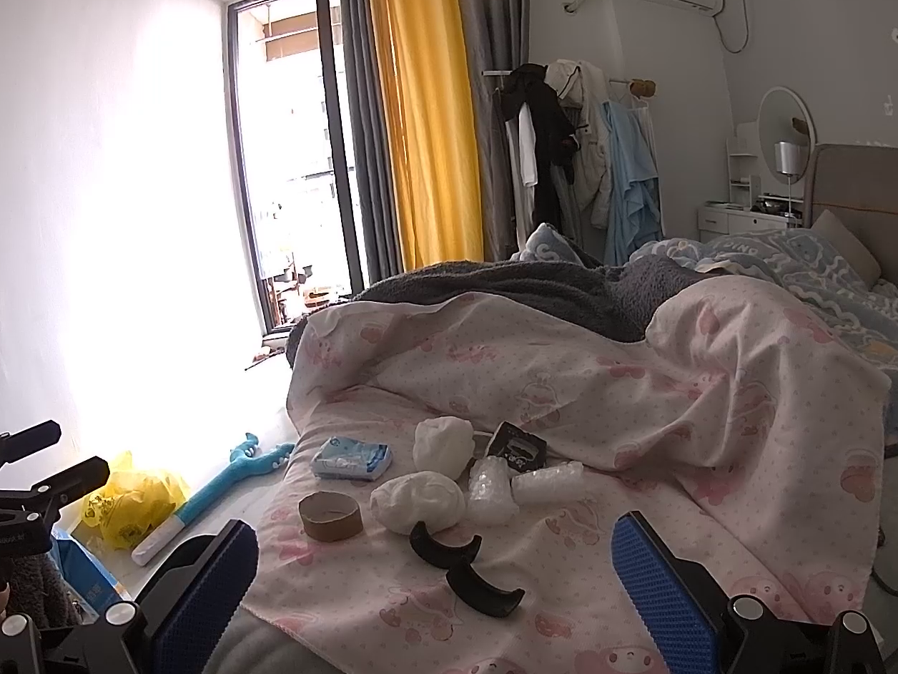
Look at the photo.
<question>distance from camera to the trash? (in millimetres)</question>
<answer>About 332 mm from the camera.</answer>
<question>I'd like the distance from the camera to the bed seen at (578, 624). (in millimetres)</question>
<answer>Close to 248 mm.</answer>
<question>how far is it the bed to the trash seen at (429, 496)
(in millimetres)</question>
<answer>About 148 mm apart.</answer>
